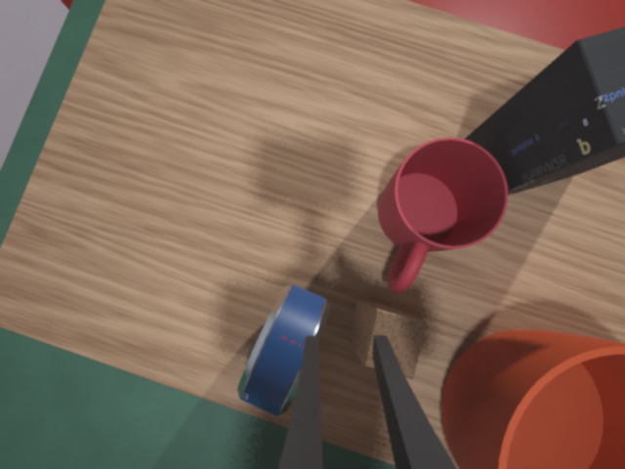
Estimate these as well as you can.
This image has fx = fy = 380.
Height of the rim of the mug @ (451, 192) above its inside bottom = 8 centimetres
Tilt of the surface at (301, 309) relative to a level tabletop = 48 degrees
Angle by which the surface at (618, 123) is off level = 1 degree
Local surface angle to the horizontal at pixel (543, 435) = 0 degrees
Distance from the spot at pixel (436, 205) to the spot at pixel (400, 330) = 14 centimetres
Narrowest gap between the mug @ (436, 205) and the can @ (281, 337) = 5 centimetres
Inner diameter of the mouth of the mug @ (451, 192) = 7 centimetres
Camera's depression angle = 84 degrees
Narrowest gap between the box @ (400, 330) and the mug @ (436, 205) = 1 centimetre
